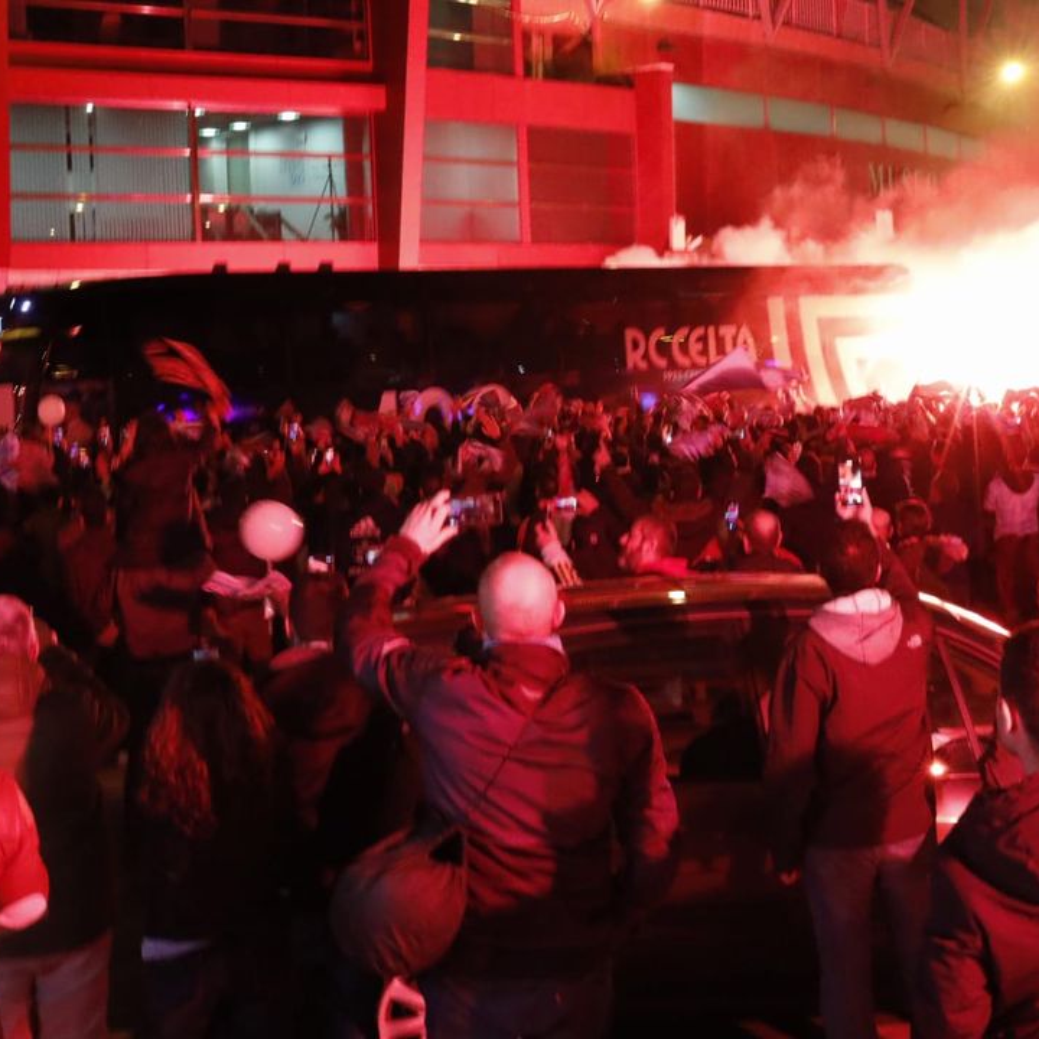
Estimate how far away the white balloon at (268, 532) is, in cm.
566.0
